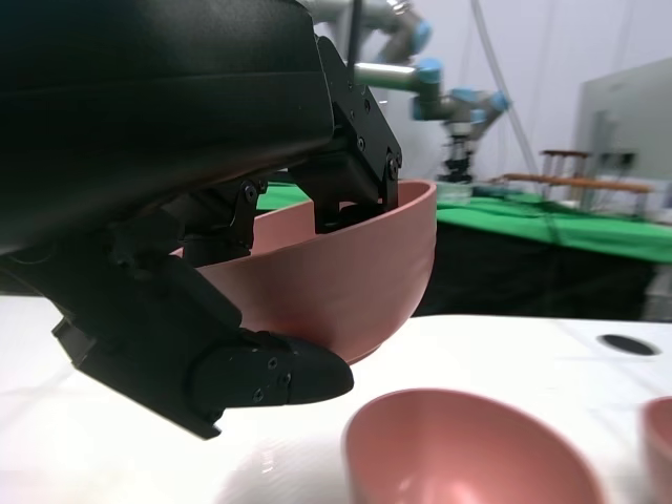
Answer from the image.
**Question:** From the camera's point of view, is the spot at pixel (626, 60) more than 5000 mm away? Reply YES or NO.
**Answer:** NO.

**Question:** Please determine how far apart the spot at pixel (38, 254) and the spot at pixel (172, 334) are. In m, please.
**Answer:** Roughly 0.029 m.

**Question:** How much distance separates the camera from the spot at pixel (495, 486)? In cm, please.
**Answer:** Roughly 22.6 cm.

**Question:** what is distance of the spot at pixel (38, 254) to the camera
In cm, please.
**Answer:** Roughly 6.9 cm.

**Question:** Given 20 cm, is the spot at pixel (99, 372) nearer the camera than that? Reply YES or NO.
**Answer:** YES.

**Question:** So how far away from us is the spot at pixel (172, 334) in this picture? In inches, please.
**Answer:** Roughly 3.4 in.

